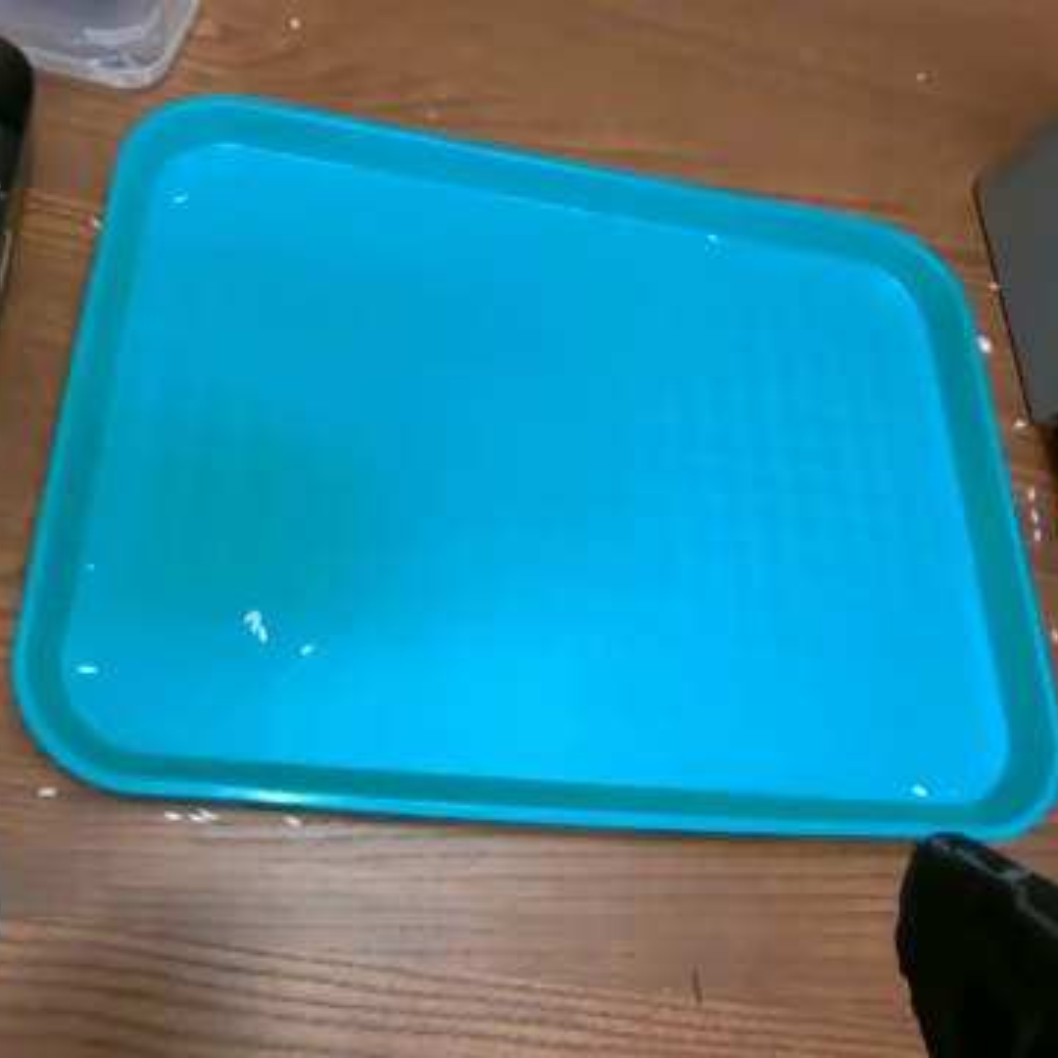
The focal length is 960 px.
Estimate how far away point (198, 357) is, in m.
0.386
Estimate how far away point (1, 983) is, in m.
0.292
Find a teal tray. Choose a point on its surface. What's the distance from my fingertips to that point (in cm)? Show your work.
Where the fingertips would meet: at (440, 870), depth ≈ 9.5 cm
Teal tray: at (527, 542), depth ≈ 38.8 cm
Ahead = object depth - fingertip depth = 38.8 - 9.5 = 29.3 cm
Right of the fingertips ≈ 3.2 cm
Down from the fingertips ≈ -3.0 cm
Total distance = sqrt(ahead^2 + right^2 + down^2) = sqrt(29.3^2 + 3.2^2 + (-3.0)^2) = 29.6 cm
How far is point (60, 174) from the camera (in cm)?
40.6
